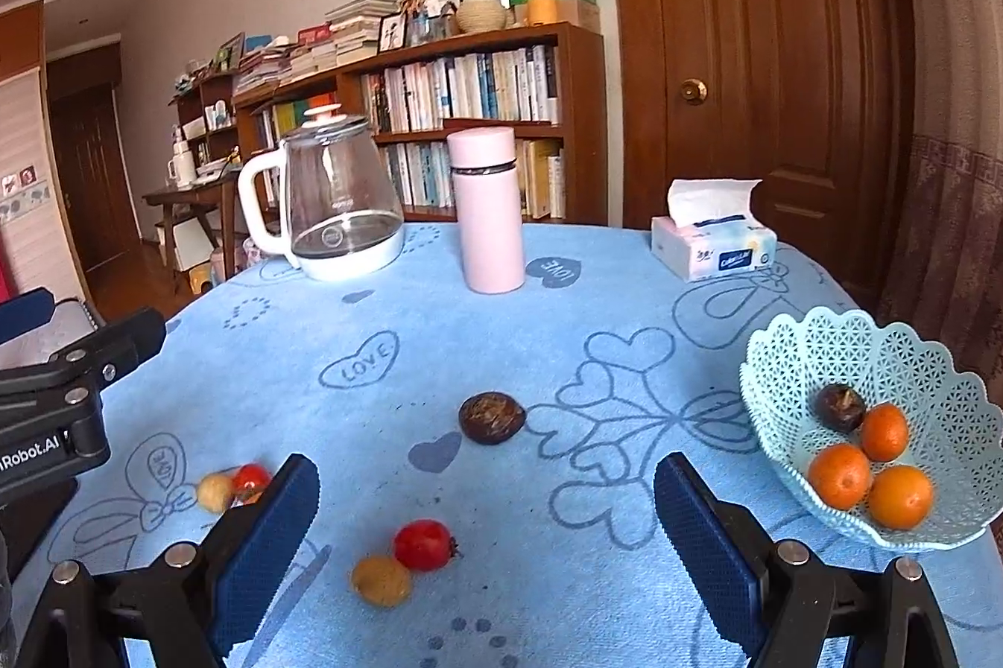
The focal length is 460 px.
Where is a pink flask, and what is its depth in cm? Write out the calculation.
Pixel: (487, 213)
Endpoints: (456, 214), (520, 207)
Size in pixels = √((520 - 456)² + (214 - 207)²) = 64 px
Physical size ≈ 6.3 cm
Depth = focal length × physical size / size in pixels = 460 × 6.3 / 64 = 45.3 cm
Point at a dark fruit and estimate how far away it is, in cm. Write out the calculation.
Pixel: (491, 418)
Endpoints: (468, 439), (511, 396)
Size in pixels = √((511 - 468)² + (439 - 396)²) = 61 px
Physical size ≈ 3.8 cm
Depth = focal length × physical size / size in pixels = 460 × 3.8 / 61 = 28.7 cm
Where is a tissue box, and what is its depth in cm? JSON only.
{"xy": [711, 246], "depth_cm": 43.1}
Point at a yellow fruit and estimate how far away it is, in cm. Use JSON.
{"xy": [381, 581], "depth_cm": 18.6}
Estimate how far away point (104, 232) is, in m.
3.638
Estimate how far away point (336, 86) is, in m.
1.409
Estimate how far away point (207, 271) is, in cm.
267.8
